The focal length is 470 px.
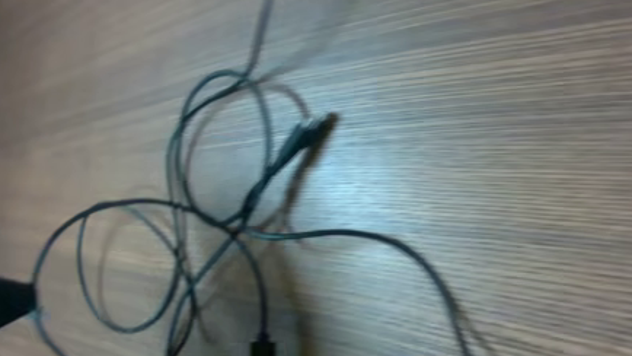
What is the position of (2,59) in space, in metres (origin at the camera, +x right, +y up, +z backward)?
(-0.418, 0.157, -0.644)

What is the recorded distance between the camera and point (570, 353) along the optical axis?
0.631 ft

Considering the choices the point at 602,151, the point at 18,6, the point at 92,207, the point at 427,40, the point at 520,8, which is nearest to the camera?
the point at 602,151

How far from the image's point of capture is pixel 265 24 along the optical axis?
33.9 centimetres

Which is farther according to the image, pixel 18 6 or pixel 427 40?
pixel 18 6

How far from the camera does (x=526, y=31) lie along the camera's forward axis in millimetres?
228

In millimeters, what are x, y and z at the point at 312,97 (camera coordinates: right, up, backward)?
(-2, 51, -303)

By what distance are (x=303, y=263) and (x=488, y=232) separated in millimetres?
113

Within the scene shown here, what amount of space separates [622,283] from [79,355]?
16.95 inches

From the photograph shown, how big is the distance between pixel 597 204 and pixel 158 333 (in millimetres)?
310

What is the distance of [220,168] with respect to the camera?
344 mm

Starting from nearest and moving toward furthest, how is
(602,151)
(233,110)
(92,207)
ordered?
(602,151)
(233,110)
(92,207)

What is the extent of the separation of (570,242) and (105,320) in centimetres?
36.9

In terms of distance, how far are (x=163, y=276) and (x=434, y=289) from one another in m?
0.222

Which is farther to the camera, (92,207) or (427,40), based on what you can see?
(92,207)

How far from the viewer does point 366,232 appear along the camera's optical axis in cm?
26.2

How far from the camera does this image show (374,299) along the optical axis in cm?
25.2

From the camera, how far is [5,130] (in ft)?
1.974

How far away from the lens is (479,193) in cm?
22.8

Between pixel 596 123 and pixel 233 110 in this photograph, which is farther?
pixel 233 110

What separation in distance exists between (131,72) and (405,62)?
27.9cm

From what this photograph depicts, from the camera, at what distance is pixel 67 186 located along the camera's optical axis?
0.480 meters

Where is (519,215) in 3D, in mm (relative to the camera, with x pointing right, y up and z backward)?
(94, -17, -215)
